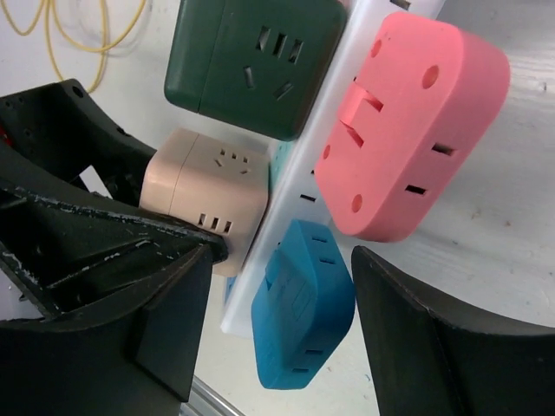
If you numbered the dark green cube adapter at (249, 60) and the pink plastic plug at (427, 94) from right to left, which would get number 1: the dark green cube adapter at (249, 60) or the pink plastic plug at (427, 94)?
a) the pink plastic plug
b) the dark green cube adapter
a
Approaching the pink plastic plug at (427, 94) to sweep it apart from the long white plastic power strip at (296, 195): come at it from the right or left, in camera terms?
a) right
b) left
b
